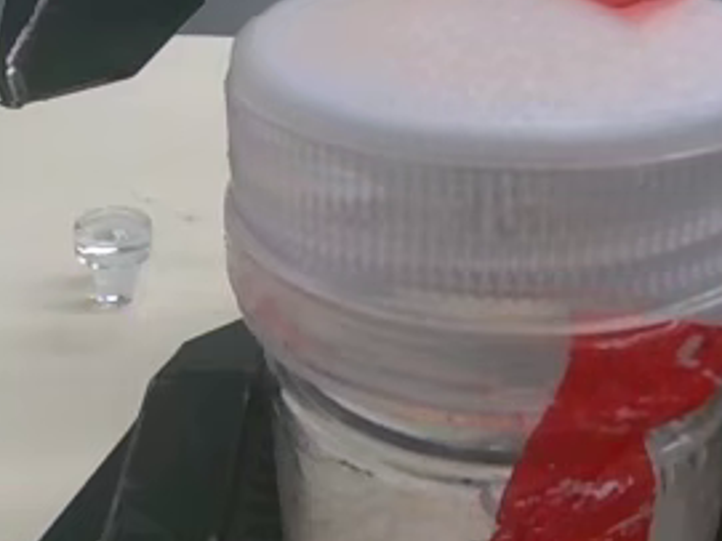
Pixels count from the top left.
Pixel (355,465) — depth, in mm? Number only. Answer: 68
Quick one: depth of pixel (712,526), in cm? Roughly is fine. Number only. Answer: 7
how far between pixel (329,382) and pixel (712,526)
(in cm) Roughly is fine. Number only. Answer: 3
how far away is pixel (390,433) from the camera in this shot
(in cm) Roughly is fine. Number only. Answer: 6
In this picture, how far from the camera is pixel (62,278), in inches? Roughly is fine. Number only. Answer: 16
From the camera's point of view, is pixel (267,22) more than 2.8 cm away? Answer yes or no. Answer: yes
